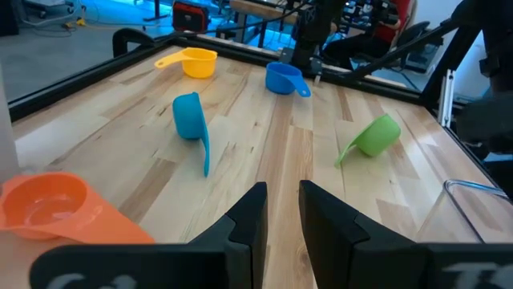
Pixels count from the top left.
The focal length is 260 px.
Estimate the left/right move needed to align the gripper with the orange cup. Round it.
8 in left
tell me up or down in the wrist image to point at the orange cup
Down
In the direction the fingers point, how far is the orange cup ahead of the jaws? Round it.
~4 in
